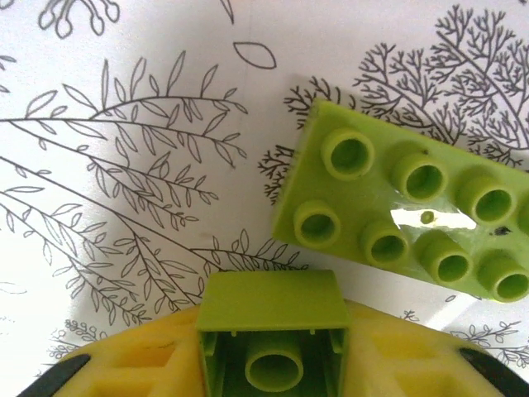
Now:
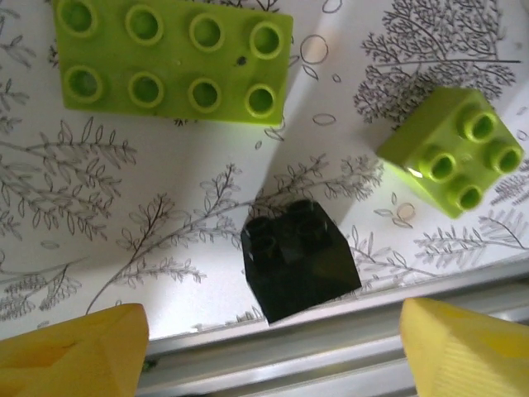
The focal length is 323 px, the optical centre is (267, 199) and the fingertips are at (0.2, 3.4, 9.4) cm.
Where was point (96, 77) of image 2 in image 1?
[336, 224]
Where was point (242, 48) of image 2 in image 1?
[510, 219]
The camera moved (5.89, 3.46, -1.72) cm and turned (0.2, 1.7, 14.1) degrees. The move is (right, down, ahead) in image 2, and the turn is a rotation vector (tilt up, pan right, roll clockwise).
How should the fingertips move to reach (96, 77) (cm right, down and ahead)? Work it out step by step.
In image 1: (336, 224)
Lens distortion: small
Without the rotation = (336, 224) rotated by (-0.2, -1.7, -14.1) degrees = (330, 209)
Disparity in x = 330 - 96 = 234 px
Pixels from centre = 330 - 267 = 63 px
Depth = (focal length × move right - pixels from centre × move ahead) / disparity = (323 × 5.89 - 63 × (-1.72)) / 234 = (1902.47 - (-108.36)) / 234 = 2010.83 / 234 = 8.6 cm
Right of the camera = (x - centre x) × depth / focal length = (96 - 267) × 8.6 / 323 = -4.6 cm
Down from the camera = (y - centre y) × depth / focal length = (77 - 199) × 8.6 / 323 = -3.2 cm
Offset = (right, down, depth) - fingertips = (-4.6, -3.2, 8.6) - (0.2, 3.4, 9.4) = (-4.8, -6.6, -0.8) cm
If I closed now, would that point be between the fingertips? no
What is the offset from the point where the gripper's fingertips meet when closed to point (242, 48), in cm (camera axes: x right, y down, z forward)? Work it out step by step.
In image 1: (510, 219)
Lens distortion: small
Without the rotation = (510, 219) rotated by (-0.2, -1.7, -14.1) degrees = (493, 162)
Disparity in x = 493 - 242 = 251 px
Pixels from centre = 493 - 267 = 226 px
Depth = (focal length × move right - pixels from centre × move ahead) / disparity = (323 × 5.89 - 226 × (-1.72)) / 251 = (1902.47 - (-388.72)) / 251 = 2291.19 / 251 = 9.1 cm
Right of the camera = (x - centre x) × depth / focal length = (242 - 267) × 9.1 / 323 = -0.7 cm
Down from the camera = (y - centre y) × depth / focal length = (48 - 199) × 9.1 / 323 = -4.3 cm
Offset = (right, down, depth) - fingertips = (-0.7, -4.3, 9.1) - (0.2, 3.4, 9.4) = (-0.9, -7.7, -0.3) cm
If I closed now, would that point be between the fingertips? no
